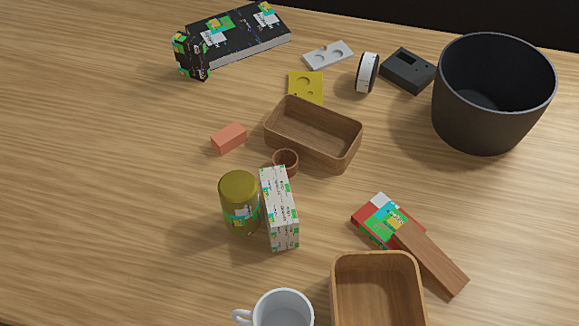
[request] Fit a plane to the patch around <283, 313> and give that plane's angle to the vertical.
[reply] About 90°
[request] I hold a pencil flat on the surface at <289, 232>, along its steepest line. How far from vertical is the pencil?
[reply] About 0°
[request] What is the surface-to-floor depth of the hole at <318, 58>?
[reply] About 0.5 centimeters
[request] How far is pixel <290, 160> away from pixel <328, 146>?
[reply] About 8.6 centimeters
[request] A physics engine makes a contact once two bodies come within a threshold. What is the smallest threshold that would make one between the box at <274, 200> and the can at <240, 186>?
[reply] About 0.8 centimeters
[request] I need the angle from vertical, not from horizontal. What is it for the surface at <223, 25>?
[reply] About 90°
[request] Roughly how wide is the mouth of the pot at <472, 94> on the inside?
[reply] About 20.8 centimeters
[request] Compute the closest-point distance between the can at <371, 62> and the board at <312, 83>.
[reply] About 6.9 centimeters
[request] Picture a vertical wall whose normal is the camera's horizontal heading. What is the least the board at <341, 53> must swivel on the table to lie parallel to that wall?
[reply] About 29°
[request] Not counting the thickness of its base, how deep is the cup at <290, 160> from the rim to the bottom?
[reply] About 3.3 centimeters
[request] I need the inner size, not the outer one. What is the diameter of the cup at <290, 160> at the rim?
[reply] About 4.4 centimeters
